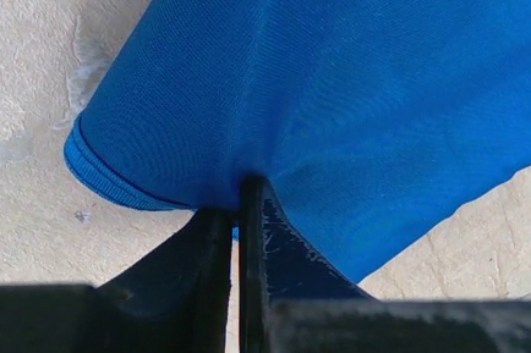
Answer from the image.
the napkin @ 432,11 less than 9.3 centimeters from the end effector fingertips Answer: yes
